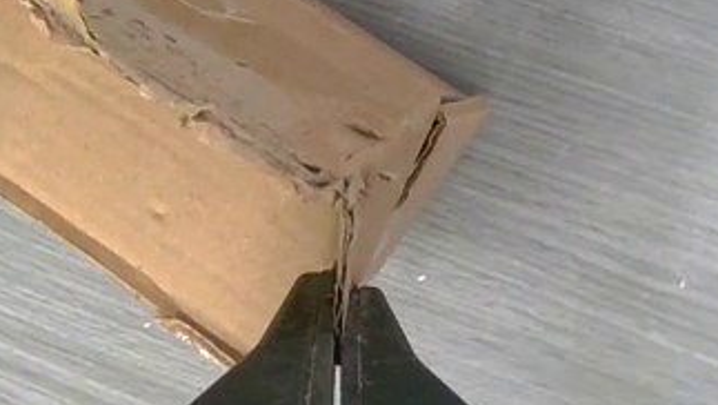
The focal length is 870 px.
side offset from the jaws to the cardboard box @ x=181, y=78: 2.0 centimeters to the left.
